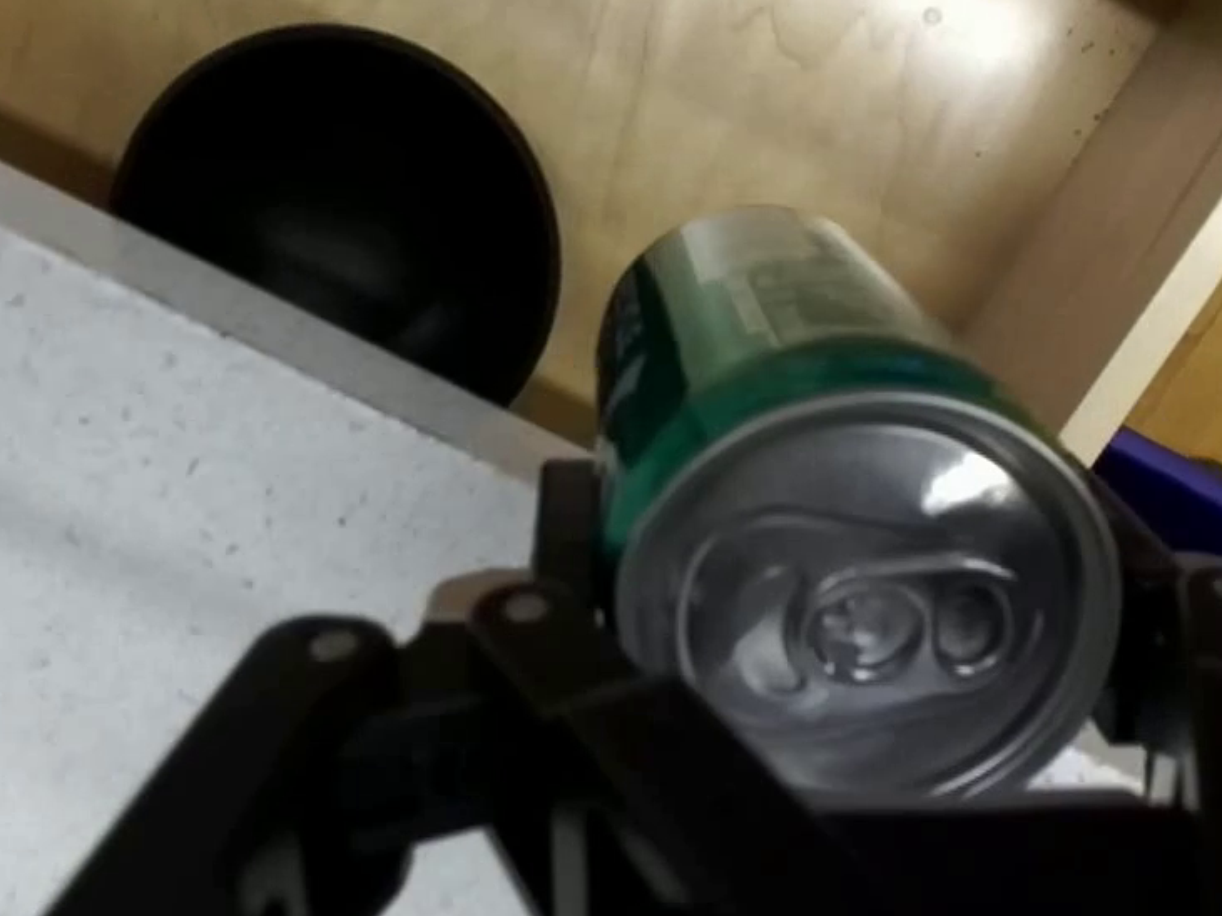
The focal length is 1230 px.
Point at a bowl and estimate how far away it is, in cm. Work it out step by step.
Pixel: (340, 199)
Edge pixels: (171, 84), (561, 277)
Size in pixels = √((561 - 171)² + (277 - 84)²) = 435 px
Actual size ≈ 11.3 cm
Distance = focal length · actual size / size in pixels = 1230 · 11.3 / 435 = 32.0 cm
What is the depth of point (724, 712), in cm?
14.1
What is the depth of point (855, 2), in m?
0.359
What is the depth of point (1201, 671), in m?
0.106
